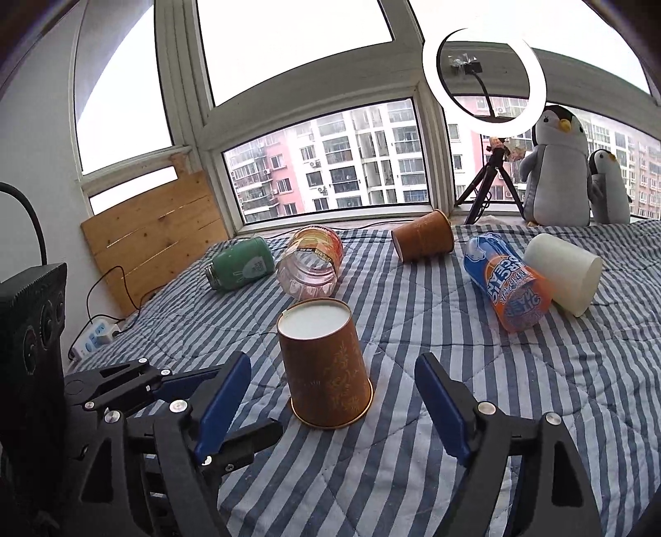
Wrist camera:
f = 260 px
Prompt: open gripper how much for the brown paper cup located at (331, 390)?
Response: 5.6 centimeters

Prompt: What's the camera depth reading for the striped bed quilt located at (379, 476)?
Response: 13.7 centimeters

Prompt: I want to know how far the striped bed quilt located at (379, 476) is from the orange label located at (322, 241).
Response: 29.4 centimeters

